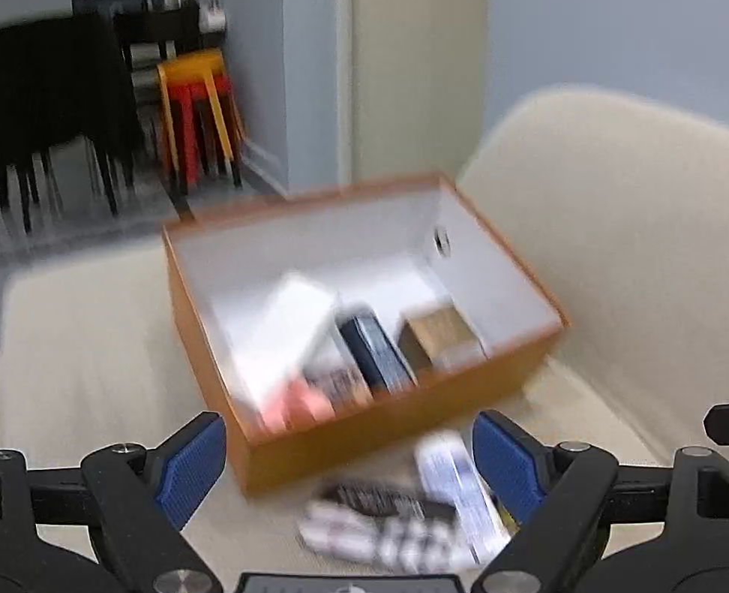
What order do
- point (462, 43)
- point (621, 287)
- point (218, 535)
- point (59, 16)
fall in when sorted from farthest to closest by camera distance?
point (462, 43) → point (59, 16) → point (621, 287) → point (218, 535)

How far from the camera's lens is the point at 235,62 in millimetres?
2417

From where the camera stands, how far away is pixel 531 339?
0.44 metres

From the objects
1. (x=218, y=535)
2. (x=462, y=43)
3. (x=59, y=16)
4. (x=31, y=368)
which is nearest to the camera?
(x=218, y=535)

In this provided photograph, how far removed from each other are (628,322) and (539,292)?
4.81 inches

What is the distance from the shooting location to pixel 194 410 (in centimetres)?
45.8

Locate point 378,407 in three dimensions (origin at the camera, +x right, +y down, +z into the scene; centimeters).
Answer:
(0.9, 7.5, 37.7)

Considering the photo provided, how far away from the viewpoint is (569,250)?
60.5 cm

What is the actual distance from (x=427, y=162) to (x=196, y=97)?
100.5 cm

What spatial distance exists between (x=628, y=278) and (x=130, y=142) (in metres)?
1.94

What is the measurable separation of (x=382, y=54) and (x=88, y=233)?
1.31 m

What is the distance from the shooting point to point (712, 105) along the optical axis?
61.3 centimetres

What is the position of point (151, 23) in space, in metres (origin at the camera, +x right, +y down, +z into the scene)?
(-0.974, -1.246, 2.239)

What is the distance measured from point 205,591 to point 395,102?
219.7 cm

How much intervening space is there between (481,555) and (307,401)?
0.539 ft

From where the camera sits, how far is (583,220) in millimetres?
589

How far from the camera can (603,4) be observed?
0.73 m

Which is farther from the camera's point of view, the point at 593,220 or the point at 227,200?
the point at 227,200

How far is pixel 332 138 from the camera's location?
2.06 meters

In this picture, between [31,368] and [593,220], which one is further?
[593,220]

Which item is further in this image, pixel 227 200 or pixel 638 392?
pixel 227 200

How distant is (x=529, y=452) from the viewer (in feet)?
0.35

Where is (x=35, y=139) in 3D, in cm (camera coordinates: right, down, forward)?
(-121.9, -58.0, 178.3)
